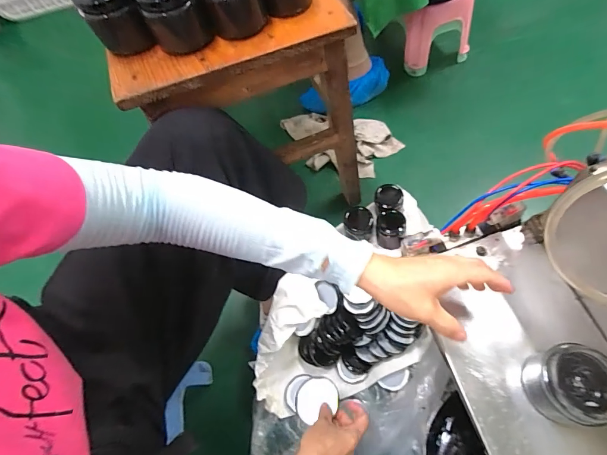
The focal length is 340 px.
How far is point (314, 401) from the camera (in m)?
0.513
